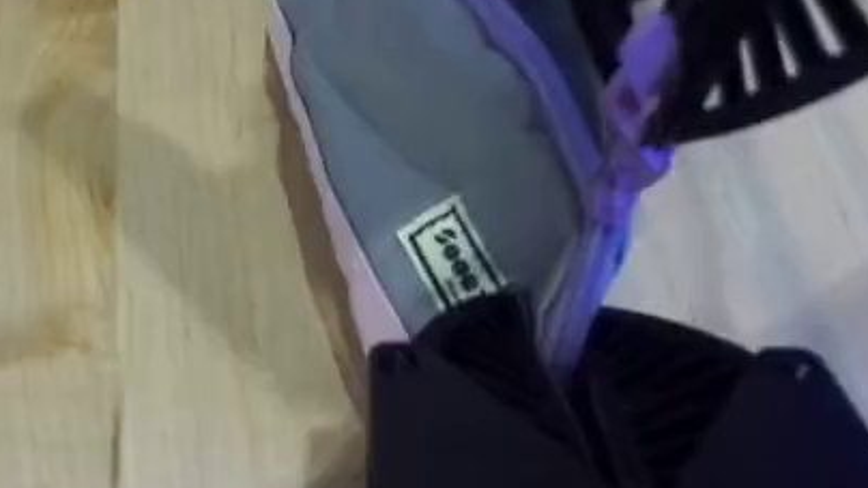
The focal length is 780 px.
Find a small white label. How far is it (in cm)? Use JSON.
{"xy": [443, 246], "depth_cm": 20.1}
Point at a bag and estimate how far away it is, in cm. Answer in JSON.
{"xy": [482, 168], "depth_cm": 19.8}
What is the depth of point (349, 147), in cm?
21.6
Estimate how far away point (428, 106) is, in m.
0.20
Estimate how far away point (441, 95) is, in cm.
20.3
